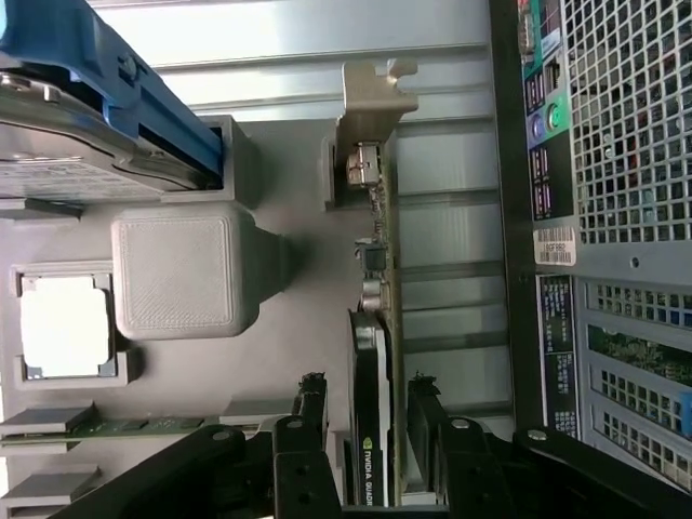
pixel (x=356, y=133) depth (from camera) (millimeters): 132
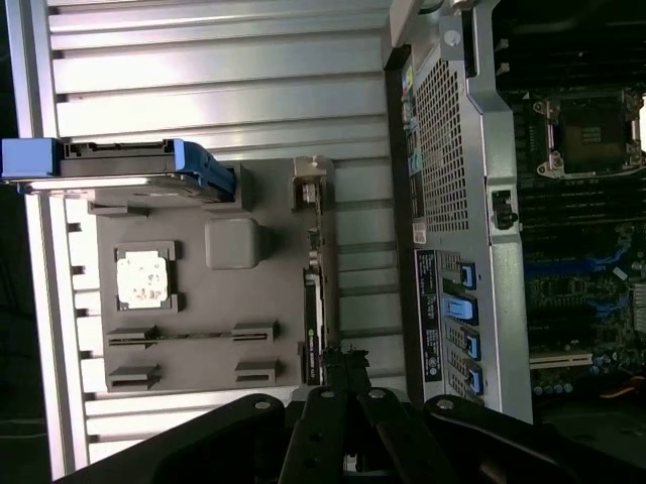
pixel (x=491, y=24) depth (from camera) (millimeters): 215
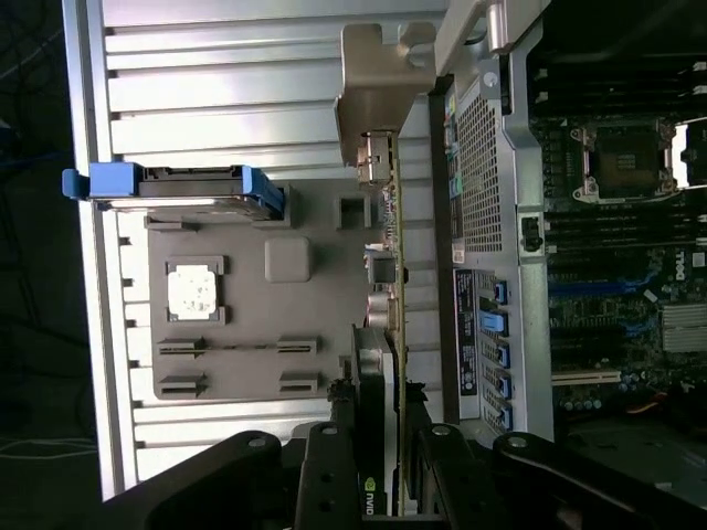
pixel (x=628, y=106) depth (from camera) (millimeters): 397
